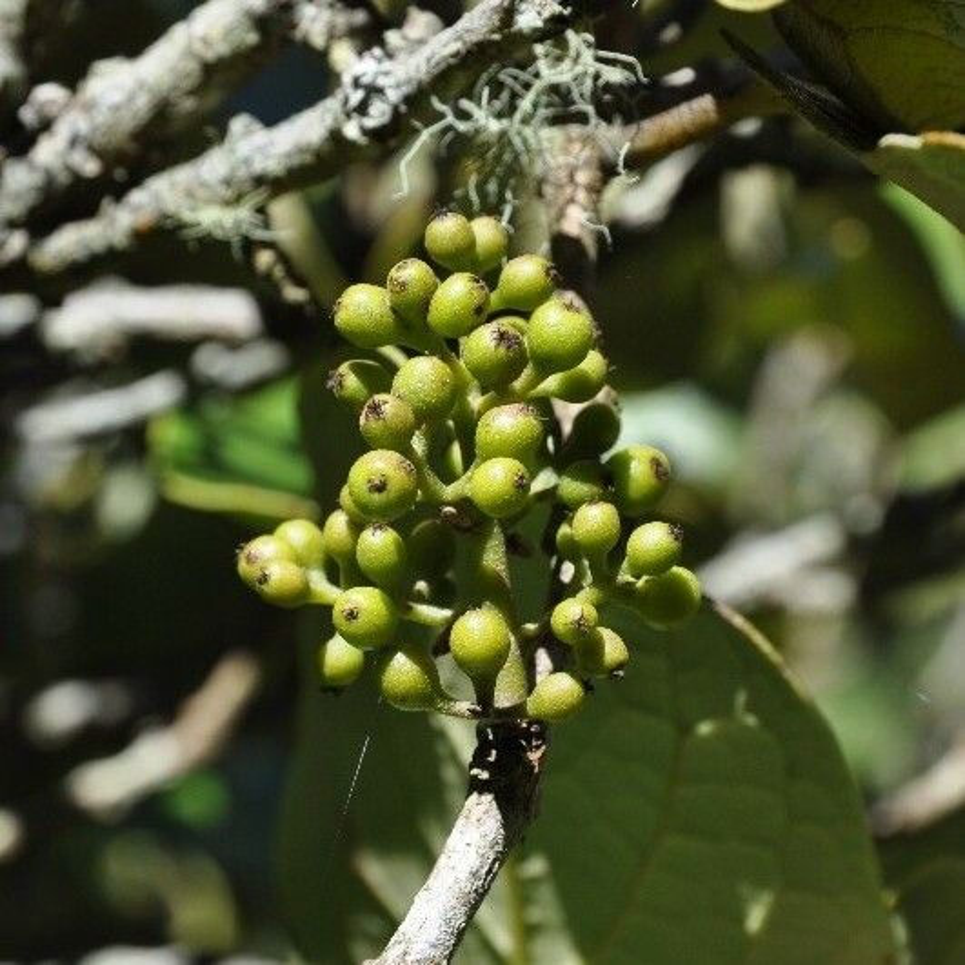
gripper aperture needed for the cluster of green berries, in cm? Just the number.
4.0
